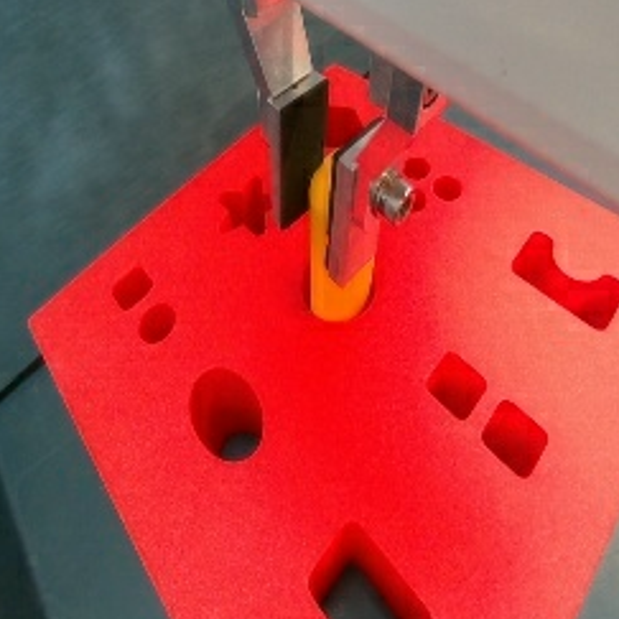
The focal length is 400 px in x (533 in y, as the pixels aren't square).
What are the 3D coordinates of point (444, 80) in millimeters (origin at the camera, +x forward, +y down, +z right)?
(68, -29, 23)

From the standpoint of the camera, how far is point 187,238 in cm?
21.6

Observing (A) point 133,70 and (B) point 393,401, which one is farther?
(A) point 133,70

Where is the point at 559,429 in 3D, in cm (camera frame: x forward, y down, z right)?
(14.9, 3.3, 9.2)

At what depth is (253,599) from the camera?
0.131m

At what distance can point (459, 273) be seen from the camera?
18.7 cm

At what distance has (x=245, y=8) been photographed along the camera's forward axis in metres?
0.111

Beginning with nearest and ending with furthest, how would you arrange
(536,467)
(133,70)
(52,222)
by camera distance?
(536,467)
(52,222)
(133,70)

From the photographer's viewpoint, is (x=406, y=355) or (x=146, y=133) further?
(x=146, y=133)

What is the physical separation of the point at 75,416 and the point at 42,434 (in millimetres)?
73

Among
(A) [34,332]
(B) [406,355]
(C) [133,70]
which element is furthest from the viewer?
(C) [133,70]

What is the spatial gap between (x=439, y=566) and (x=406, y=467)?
0.087 feet

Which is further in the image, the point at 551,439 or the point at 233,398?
the point at 233,398

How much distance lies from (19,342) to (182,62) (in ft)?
0.575

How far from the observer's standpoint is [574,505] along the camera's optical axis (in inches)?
5.37

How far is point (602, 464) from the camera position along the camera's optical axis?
0.466 feet

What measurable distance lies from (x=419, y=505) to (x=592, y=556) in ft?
0.175

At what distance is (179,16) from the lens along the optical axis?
276 mm

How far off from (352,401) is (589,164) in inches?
4.55

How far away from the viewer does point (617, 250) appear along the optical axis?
0.185 metres

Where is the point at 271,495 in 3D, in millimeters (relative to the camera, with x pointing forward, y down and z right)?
(147, 52, -14)

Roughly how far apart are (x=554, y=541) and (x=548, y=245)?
0.106 metres

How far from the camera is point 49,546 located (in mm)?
191
